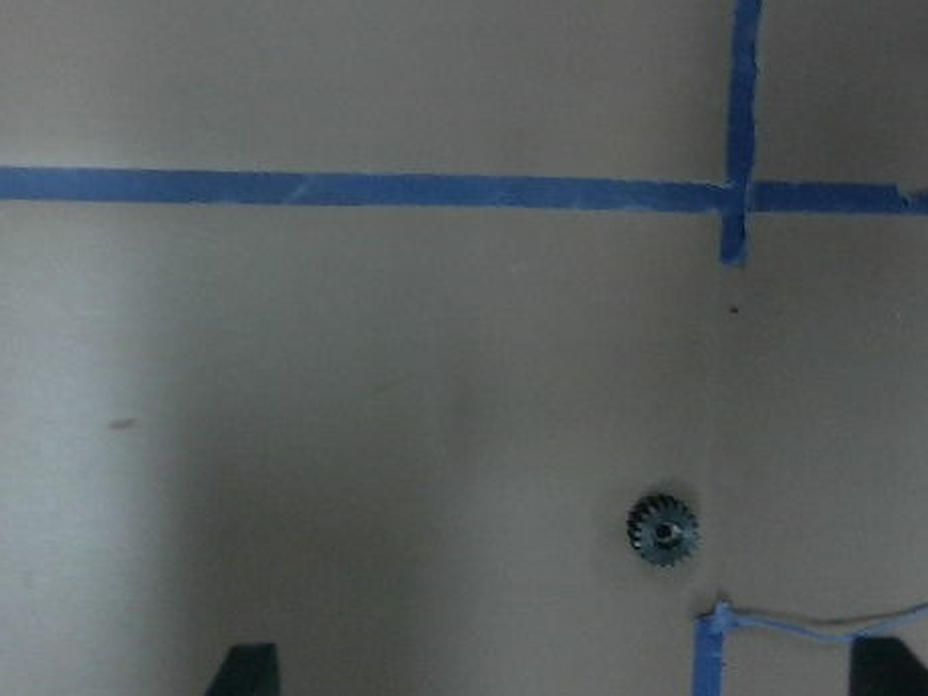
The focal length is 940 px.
Prompt: Tell me how wide the small dark toothed bearing gear seen at column 662, row 521 is. (Unit: inches)
Response: I'd estimate 0.9 inches.

Prompt: what depth is the small dark toothed bearing gear seen at column 662, row 521 at
(Unit: inches)
Response: Looks like 11.8 inches.

